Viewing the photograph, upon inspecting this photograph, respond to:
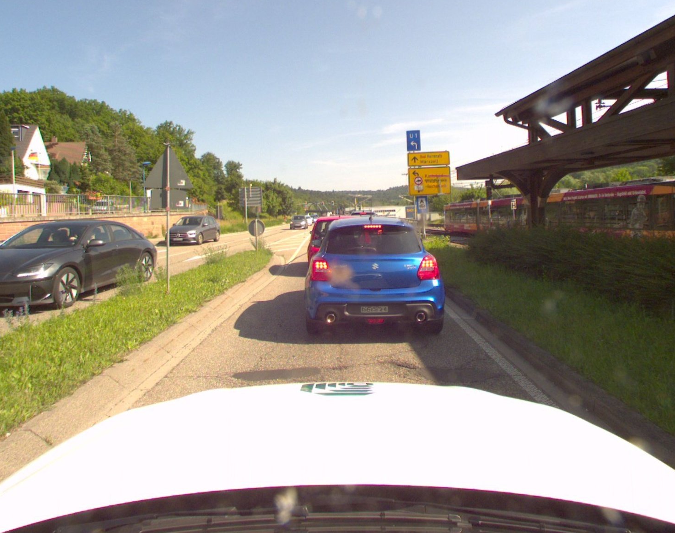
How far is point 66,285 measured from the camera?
7623 mm

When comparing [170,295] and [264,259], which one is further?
[264,259]

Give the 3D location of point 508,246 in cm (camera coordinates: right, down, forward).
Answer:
(374, -47, 990)

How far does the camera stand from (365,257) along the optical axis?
17.5 ft

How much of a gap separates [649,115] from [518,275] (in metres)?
3.74

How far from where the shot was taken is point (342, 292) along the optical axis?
5.37m

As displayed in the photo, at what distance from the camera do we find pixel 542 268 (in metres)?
8.74

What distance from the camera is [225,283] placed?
8852 millimetres

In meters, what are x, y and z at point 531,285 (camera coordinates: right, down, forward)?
(3.31, 0.29, 7.81)

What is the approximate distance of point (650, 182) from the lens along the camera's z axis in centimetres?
2006

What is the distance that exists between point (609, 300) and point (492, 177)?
8.70 m

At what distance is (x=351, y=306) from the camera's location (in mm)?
5167

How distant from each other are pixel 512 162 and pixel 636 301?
5.60 meters

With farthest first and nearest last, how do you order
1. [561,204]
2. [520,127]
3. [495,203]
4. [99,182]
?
[99,182] > [495,203] > [561,204] > [520,127]

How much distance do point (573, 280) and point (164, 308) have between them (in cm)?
665

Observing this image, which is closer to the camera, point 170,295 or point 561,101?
point 170,295

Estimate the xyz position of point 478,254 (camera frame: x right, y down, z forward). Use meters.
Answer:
(3.65, -0.33, 11.69)

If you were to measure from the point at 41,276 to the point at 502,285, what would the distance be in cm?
777

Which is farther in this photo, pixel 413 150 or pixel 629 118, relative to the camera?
pixel 413 150

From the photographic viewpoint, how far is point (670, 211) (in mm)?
18764

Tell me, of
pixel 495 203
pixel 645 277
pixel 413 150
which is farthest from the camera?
pixel 495 203

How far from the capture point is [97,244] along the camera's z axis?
851 centimetres

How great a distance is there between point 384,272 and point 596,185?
23.4 meters
